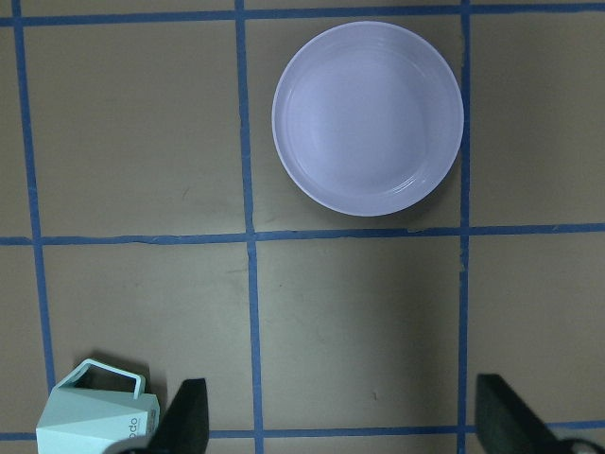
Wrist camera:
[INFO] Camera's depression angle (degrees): 84°
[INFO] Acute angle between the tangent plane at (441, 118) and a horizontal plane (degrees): 23°
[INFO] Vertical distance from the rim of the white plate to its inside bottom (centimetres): 1.9 cm
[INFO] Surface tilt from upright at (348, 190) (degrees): 70°
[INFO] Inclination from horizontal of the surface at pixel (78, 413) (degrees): 54°
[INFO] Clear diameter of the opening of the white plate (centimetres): 19.1 cm
